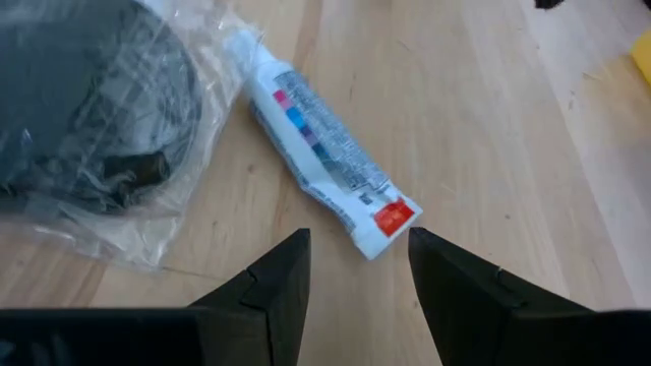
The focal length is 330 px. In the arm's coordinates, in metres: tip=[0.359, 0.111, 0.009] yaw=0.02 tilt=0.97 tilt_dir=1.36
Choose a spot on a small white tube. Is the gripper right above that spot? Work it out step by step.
Small white tube: pixel (326, 153)
Where the gripper would land: (341, 256)
Offset right in the picture ≈ -0.012 m
Offset up in the picture ≈ 0.032 m
Picture right, in the arm's axes = (cos(yaw), sin(yaw)) = (cos(0.02), sin(0.02)) = (1.000, 0.020)
Picture up, in the arm's axes = (-sin(yaw), cos(yaw)) = (-0.020, 1.000)
Move = offset right × picture right + offset up × picture up = -0.012 × (1.000, 0.020) + 0.032 × (-0.020, 1.000) = (-0.013, 0.032) m
Goal = tip + move = (0.359, 0.111) + (-0.013, 0.032) = (0.346, 0.143) m
Length of the move = √((-0.013)² + 0.032²) = 0.035 m
Lined up (within 0.02 m)? 0.035 ≥ 0.02, so no
